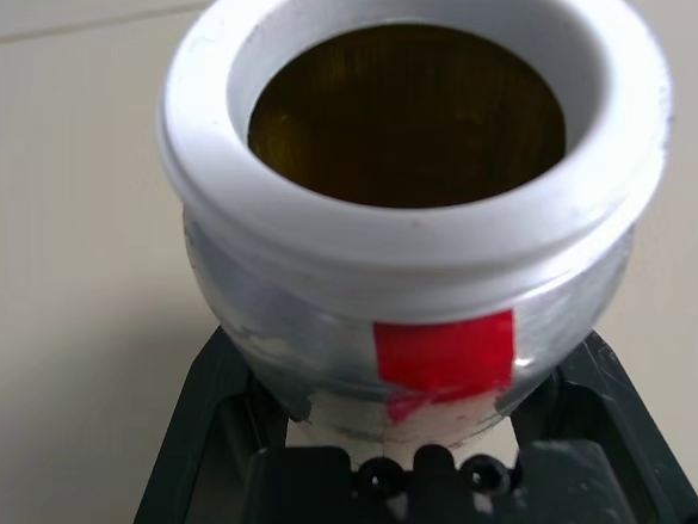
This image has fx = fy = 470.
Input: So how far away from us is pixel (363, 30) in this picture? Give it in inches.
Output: 2.9 inches
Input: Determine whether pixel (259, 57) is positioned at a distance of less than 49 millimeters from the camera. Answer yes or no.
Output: no
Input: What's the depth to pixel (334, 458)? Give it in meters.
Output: 0.062 meters
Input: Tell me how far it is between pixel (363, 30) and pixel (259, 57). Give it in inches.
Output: 0.7 inches
